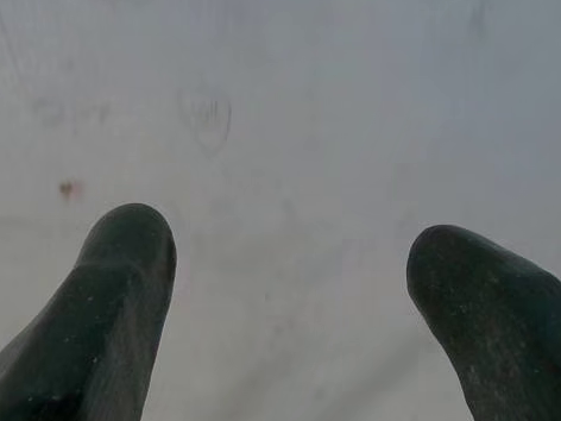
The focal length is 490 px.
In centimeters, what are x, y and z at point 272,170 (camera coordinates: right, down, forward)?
(-0.5, -2.5, 30.6)

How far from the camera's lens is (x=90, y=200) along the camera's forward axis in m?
0.324

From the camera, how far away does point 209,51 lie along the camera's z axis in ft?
0.854

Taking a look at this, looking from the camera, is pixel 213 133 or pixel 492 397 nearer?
pixel 492 397

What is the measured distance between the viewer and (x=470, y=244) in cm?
9.2

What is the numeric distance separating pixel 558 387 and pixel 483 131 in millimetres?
246

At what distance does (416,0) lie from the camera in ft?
0.792

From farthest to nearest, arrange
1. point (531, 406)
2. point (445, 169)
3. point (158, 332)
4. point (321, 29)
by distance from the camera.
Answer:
1. point (445, 169)
2. point (321, 29)
3. point (158, 332)
4. point (531, 406)

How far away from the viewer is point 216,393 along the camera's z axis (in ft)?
1.459

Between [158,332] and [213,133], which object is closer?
[158,332]

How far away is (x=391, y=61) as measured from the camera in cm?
26.0

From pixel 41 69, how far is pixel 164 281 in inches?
9.03

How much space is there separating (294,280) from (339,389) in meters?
0.139

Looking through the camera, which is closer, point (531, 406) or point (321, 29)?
point (531, 406)

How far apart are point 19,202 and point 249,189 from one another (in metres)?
0.161

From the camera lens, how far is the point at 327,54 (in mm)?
259

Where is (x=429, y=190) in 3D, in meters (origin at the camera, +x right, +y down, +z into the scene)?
(0.095, -0.012, 0.309)

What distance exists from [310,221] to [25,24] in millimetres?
203

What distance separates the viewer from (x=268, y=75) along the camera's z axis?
0.268m

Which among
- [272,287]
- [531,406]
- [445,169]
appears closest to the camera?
[531,406]

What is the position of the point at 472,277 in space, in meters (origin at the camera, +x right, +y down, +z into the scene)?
(0.033, 0.012, 0.084)

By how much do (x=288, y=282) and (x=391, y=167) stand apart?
119mm

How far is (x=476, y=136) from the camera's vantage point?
0.933 feet
